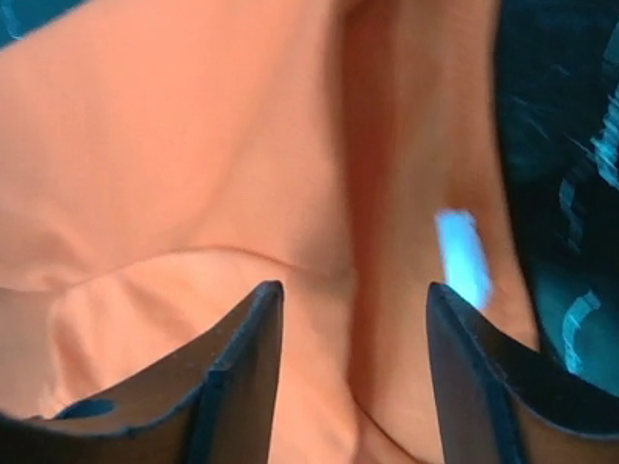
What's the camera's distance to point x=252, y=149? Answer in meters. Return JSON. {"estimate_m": 0.168}
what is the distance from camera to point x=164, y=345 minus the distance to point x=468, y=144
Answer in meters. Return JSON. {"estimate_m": 0.081}
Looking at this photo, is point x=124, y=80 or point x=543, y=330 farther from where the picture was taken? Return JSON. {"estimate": "point x=124, y=80"}
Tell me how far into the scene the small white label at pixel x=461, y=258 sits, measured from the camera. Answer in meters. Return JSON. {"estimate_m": 0.154}
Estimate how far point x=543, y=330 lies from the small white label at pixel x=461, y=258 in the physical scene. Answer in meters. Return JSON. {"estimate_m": 0.031}
